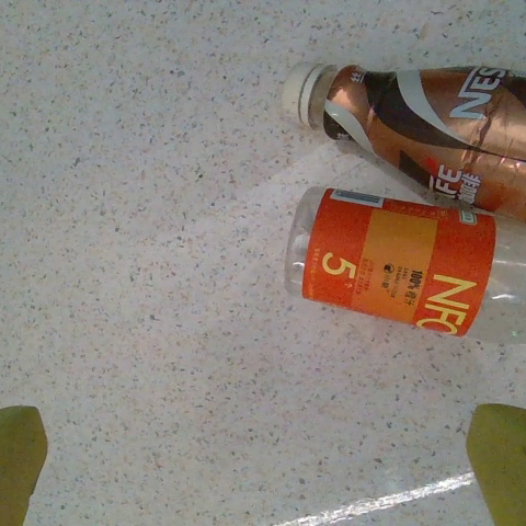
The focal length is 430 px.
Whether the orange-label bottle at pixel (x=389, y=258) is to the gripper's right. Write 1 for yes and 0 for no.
1
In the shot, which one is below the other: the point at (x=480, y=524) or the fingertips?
The point at (x=480, y=524).
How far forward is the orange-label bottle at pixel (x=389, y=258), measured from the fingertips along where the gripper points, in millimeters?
99 mm.
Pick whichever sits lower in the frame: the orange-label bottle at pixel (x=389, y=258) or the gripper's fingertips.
The gripper's fingertips.
